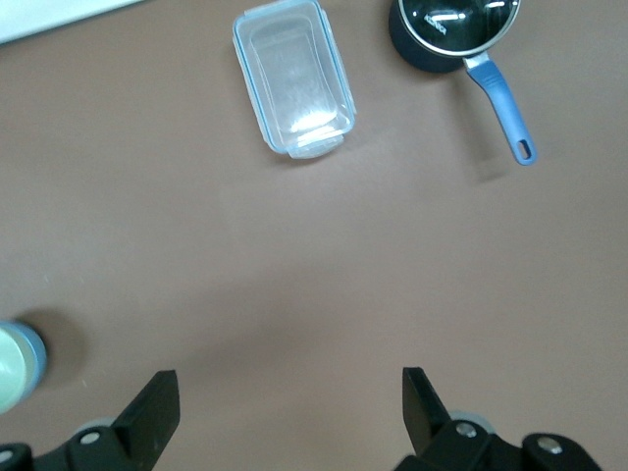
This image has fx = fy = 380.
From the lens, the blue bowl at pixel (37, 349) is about 0.59 metres away.
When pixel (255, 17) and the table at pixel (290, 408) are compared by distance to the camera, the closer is pixel (255, 17).
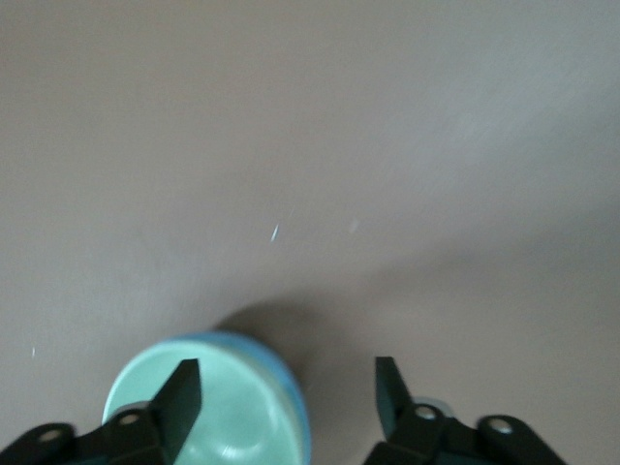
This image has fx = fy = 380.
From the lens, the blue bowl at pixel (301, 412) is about 0.24 metres away.
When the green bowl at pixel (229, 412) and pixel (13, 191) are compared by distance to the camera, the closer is the green bowl at pixel (229, 412).
